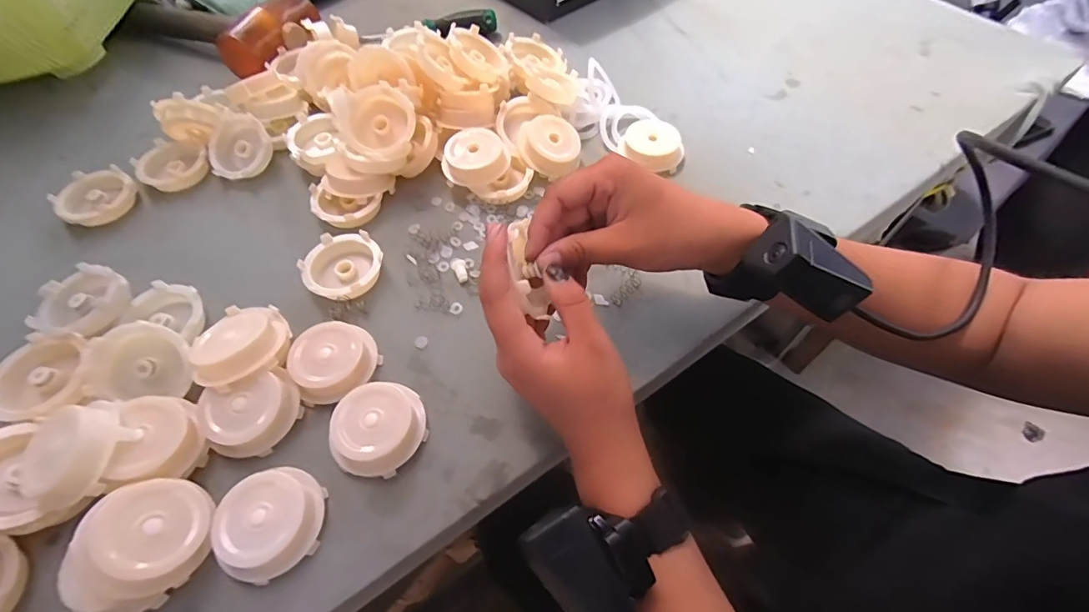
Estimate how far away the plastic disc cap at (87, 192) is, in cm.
40.8
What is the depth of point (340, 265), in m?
0.355
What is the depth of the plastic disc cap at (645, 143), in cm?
43.3
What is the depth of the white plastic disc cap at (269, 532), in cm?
26.6
